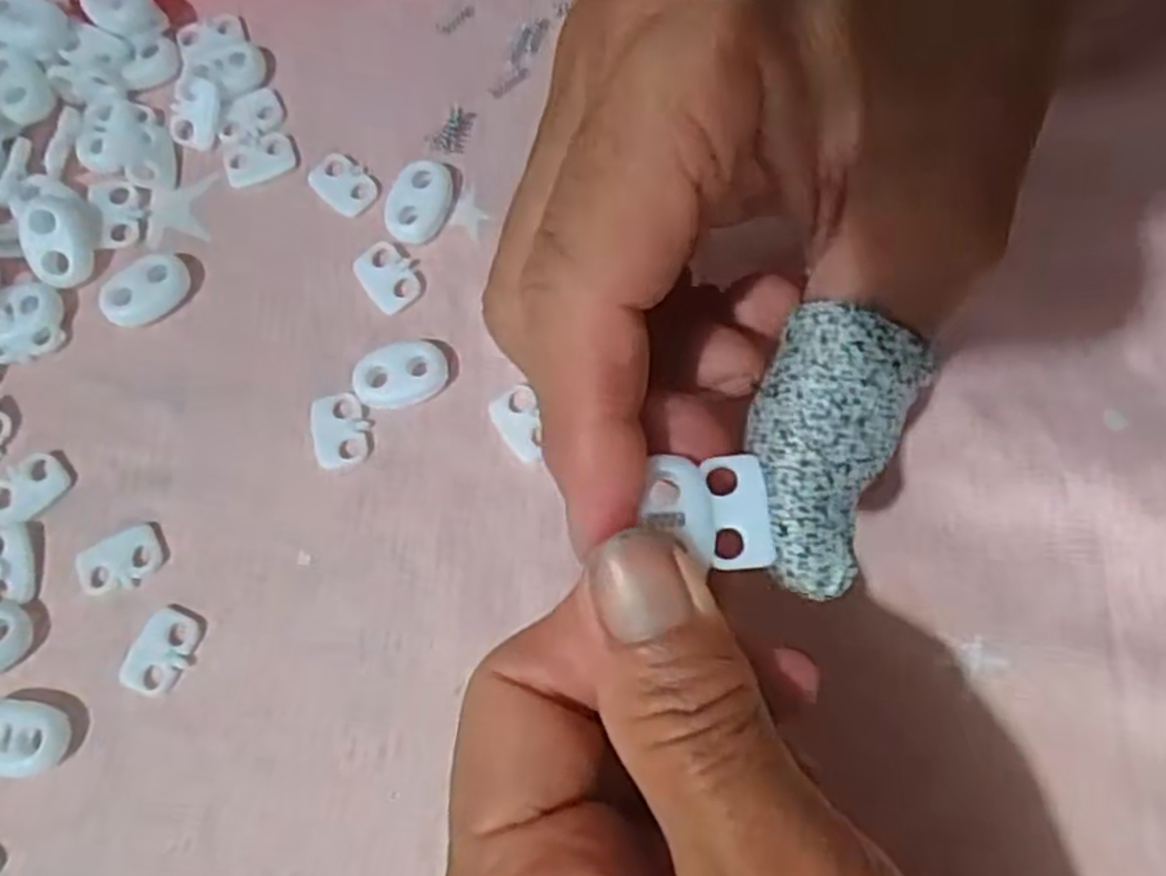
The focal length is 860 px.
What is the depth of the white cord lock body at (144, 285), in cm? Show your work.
Edge pixels: (104, 316), (187, 266)
Actual span ≈ 2.4 cm
Span in the image = √((187 − 104)² + (316 − 266)²) = 97 px
Depth = focal length × actual span ÷ span in the image = 860 × 2.4 ÷ 97 = 21.3 cm
